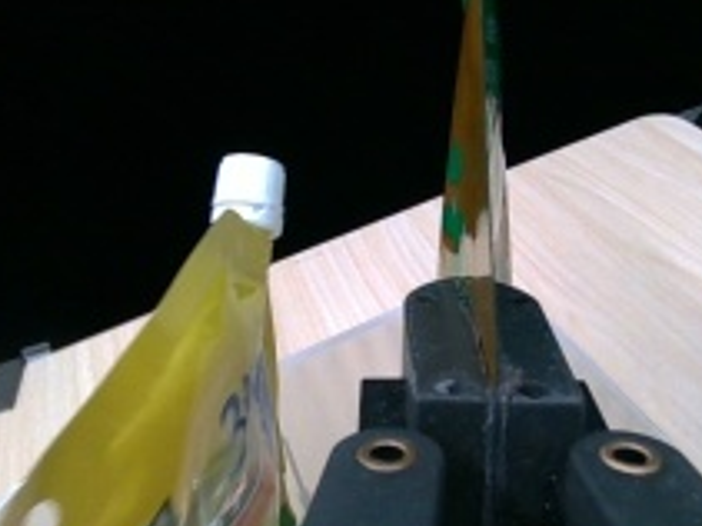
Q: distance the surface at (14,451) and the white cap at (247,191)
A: approx 305 millimeters
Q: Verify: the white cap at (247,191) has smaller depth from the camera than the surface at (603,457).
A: no
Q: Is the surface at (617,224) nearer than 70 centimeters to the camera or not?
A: yes
